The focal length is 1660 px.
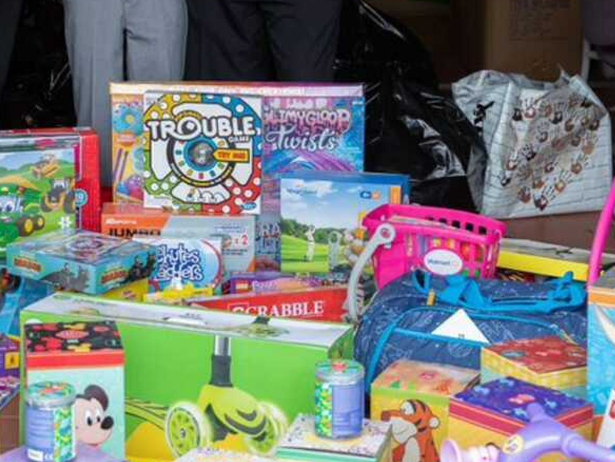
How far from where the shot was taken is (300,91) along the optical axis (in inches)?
174

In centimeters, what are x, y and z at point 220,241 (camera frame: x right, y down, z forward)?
(-22, 3, 413)

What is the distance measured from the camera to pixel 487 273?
3901 millimetres

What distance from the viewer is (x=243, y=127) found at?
4.36 m

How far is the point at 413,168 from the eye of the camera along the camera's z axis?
5.28m

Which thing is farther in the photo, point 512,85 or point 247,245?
point 512,85

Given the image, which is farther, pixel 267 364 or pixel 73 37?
pixel 73 37

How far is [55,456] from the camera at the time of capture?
292 cm

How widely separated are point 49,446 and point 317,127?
5.72ft

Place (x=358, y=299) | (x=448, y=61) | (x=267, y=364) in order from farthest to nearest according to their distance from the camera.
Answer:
1. (x=448, y=61)
2. (x=358, y=299)
3. (x=267, y=364)

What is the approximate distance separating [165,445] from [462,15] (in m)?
4.76

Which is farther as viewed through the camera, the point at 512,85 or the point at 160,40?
the point at 512,85

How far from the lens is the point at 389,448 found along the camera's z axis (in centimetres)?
316

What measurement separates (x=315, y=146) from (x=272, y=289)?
2.06 feet

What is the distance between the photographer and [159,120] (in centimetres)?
433

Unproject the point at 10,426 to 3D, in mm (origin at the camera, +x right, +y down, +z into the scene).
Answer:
(-658, 434, 3665)

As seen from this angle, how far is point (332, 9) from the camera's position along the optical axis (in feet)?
15.0

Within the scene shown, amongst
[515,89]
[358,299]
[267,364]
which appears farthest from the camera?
[515,89]

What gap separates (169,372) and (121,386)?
0.16m

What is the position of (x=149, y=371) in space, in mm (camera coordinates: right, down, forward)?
(-319, 283, 3359)

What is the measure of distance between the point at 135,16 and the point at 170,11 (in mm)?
101

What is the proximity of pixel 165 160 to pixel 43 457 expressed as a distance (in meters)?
1.54

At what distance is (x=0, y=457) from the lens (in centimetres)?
298
